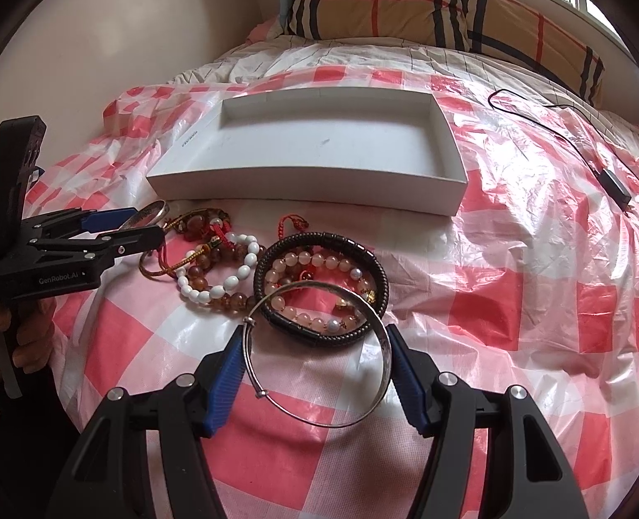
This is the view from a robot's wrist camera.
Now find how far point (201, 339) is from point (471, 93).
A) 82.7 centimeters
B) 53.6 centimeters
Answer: B) 53.6 centimeters
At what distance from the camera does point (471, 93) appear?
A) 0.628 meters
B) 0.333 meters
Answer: B) 0.333 meters
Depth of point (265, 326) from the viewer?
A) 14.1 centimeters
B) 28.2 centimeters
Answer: A) 14.1 centimeters
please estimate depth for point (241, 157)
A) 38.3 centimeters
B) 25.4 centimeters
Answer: B) 25.4 centimeters
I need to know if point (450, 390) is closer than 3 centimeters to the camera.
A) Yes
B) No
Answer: B) No
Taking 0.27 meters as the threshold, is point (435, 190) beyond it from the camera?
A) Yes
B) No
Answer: B) No
